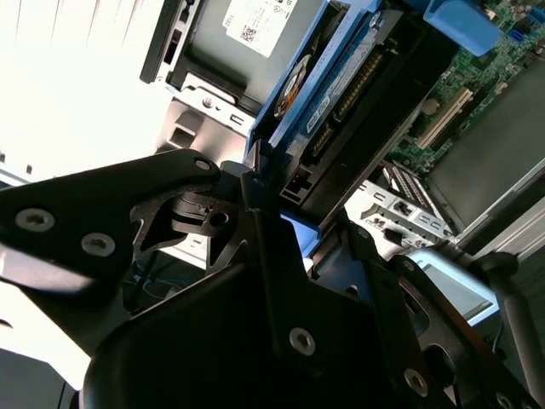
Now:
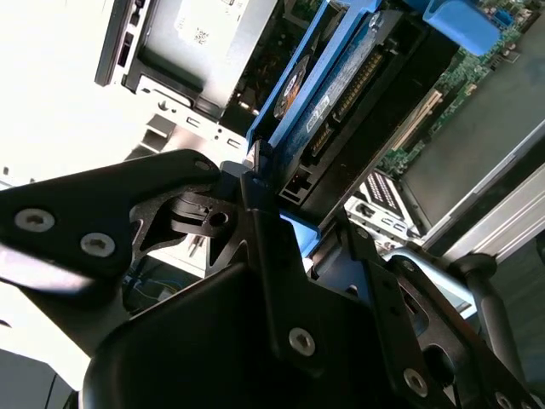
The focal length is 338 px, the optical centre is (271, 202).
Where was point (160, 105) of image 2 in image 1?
[204, 102]
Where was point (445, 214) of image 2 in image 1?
[482, 212]
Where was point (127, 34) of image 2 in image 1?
[175, 31]
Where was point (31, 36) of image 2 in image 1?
[61, 34]
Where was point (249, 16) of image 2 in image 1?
[297, 14]
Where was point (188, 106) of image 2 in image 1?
[233, 103]
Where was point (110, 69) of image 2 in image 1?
[156, 66]
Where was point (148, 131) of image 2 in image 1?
[177, 129]
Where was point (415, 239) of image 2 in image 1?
[451, 238]
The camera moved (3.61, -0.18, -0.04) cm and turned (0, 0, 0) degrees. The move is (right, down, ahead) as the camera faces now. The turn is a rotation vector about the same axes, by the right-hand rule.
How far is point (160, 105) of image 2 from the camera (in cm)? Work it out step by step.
Match in image 1: (204, 102)
Lens distortion: small
Corrected for the turn = (204, 102) rotated by (0, 0, 0) degrees = (204, 102)
Disparity in x = 204 − 160 = 44 px
Pixels from centre = 204 − 271 = -67 px
Depth = (focal length × move right − pixels from centre × move ahead) / disparity = (338 × 3.61 − (-67) × (-0.04)) / 44 = (1220.18 − 2.68) / 44 = 1217.5 / 44 = 27.7 cm
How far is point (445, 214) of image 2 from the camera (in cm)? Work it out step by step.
Match in image 1: (482, 212)
Lens distortion: small
Corrected for the turn = (482, 212) rotated by (0, 0, 0) degrees = (482, 212)
Disparity in x = 482 − 445 = 37 px
Pixels from centre = 482 − 271 = 211 px
Depth = (focal length × move right − pixels from centre × move ahead) / disparity = (338 × 3.61 − 211 × (-0.04)) / 37 = (1220.18 − (-8.44)) / 37 = 1228.62 / 37 = 33.2 cm
